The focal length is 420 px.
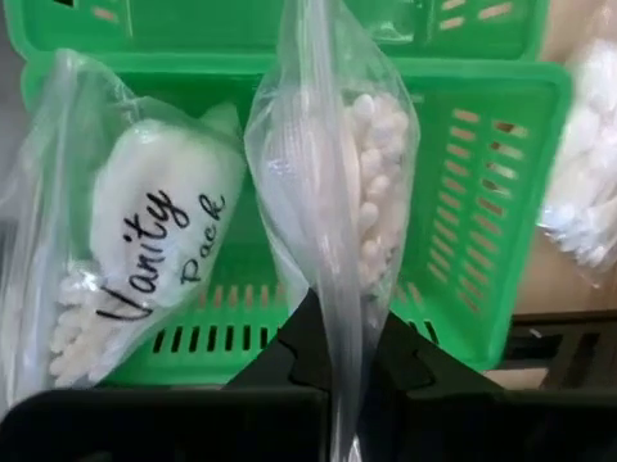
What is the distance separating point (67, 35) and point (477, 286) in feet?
0.544

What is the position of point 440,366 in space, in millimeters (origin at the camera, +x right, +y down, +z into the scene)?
(20, 21, 65)

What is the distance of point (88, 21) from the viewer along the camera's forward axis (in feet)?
0.447

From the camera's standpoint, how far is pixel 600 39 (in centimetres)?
17.7

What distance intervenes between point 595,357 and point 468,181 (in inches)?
3.97

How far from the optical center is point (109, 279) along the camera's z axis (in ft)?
0.413

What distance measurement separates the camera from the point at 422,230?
0.195 m

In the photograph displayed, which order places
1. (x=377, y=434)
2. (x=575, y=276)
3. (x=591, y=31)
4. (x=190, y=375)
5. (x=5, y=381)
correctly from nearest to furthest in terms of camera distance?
(x=377, y=434) < (x=5, y=381) < (x=190, y=375) < (x=591, y=31) < (x=575, y=276)

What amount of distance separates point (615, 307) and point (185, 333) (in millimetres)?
221

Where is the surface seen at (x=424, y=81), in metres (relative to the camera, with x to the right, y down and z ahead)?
(0.036, -0.046, 0.128)

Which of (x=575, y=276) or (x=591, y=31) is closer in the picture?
(x=591, y=31)

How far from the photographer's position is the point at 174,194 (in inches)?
5.14

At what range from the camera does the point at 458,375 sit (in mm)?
62

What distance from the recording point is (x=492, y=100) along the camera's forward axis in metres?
0.146

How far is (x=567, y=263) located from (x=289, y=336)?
0.194 metres

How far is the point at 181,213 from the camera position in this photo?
0.436 ft

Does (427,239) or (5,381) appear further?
(427,239)
